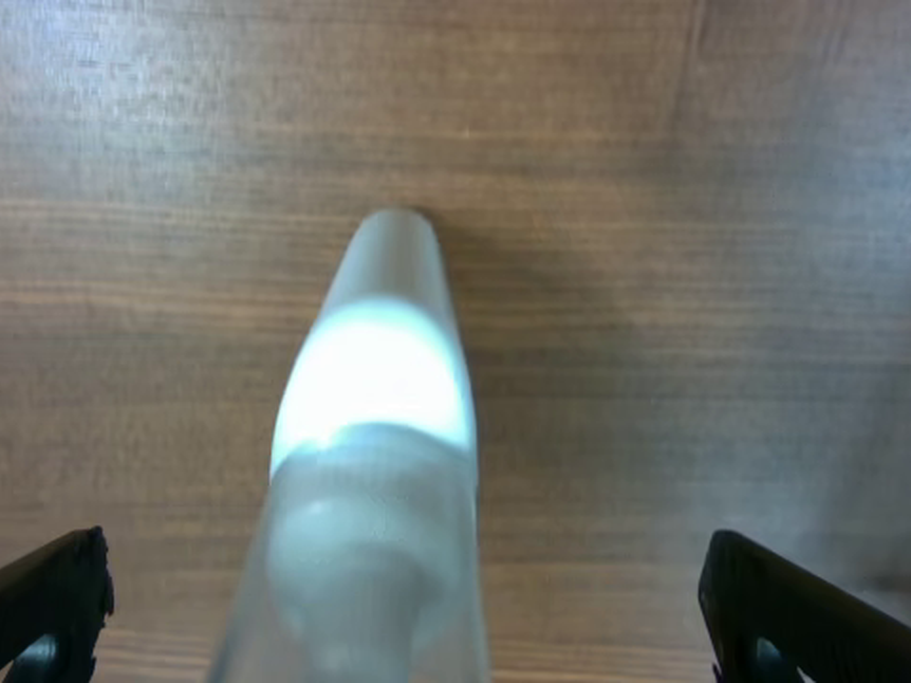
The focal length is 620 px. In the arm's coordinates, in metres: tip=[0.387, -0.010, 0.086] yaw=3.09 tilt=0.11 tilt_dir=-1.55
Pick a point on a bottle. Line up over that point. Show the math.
Bottle: pixel (352, 429)
Going straight down, the gripper lands at: (410, 344)
Error right in the picture ≈ -0.008 m
Error up in the picture ≈ 0.024 m (as if seen from straight overhead; perspective puts the point's pixel below the landing spot)
Picture right, in the arm's axes = (cos(yaw), sin(yaw)) = (cos(3.09), sin(3.09)) = (-0.999, 0.052)
Picture up, in the arm's axes = (-sin(yaw), cos(yaw)) = (-0.052, -0.999)
Move = error right × picture right + error up × picture up = -0.008 × (-0.999, 0.052) + 0.024 × (-0.052, -0.999) = (0.007, -0.024) m
Target = tip + move = (0.387, -0.010) + (0.007, -0.024) = (0.394, -0.034) m
Distance to move = √(0.007² + (-0.024)²) = 0.025 m
Lined up to begin with (within 0.02 m)? 0.025 ≥ 0.02, so no
